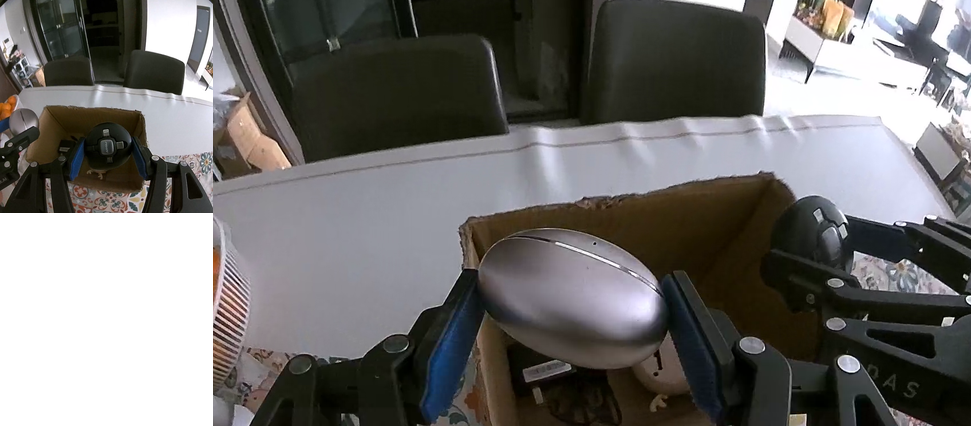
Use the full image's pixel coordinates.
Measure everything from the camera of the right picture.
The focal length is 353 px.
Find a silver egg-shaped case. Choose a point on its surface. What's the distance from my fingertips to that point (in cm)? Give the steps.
Where the fingertips would meet: at (572, 279), depth ≈ 13.1 cm
Silver egg-shaped case: at (571, 304), depth ≈ 9.3 cm
Forward = object depth - fingertip depth = 9.3 - 13.1 = -3.8 cm
Right of the fingertips ≈ 0.0 cm
Down from the fingertips ≈ -0.3 cm
Total distance = √(forward² + right² + down²) = √((-3.8)² + 0.0² + (-0.3)²) = 3.8 cm
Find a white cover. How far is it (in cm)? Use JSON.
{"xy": [376, 222], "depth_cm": 38.7}
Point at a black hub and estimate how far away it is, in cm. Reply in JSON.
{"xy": [812, 230], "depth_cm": 14.0}
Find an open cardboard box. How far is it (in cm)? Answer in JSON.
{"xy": [634, 213], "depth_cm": 24.0}
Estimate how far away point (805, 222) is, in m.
0.142
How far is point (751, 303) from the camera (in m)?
0.296
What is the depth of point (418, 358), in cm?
6.9
